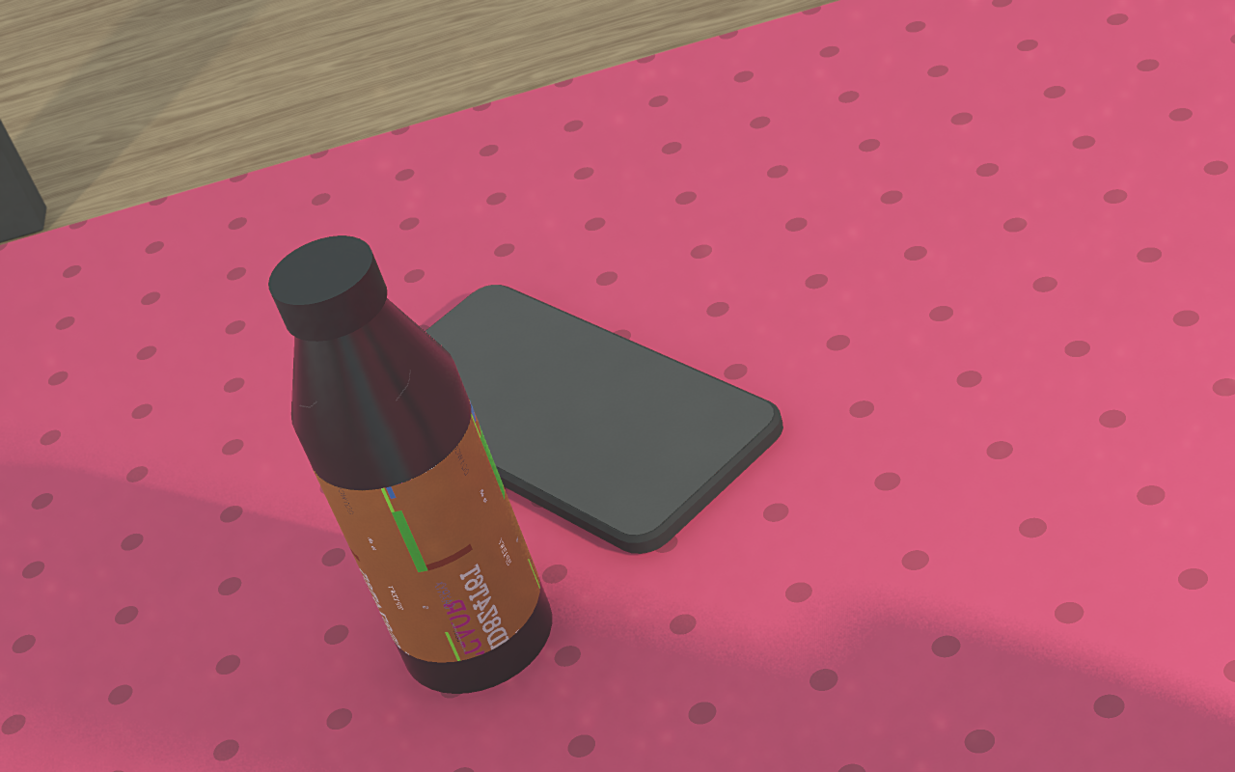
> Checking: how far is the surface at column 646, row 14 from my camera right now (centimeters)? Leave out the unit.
227.3
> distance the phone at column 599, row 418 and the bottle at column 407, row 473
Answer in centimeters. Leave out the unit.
14.0
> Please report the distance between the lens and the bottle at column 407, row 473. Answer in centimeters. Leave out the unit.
58.5
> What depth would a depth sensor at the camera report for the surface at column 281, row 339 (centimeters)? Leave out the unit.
81.0
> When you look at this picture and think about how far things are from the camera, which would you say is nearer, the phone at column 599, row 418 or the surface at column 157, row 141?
phone at column 599, row 418
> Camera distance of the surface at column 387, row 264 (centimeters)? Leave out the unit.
83.1
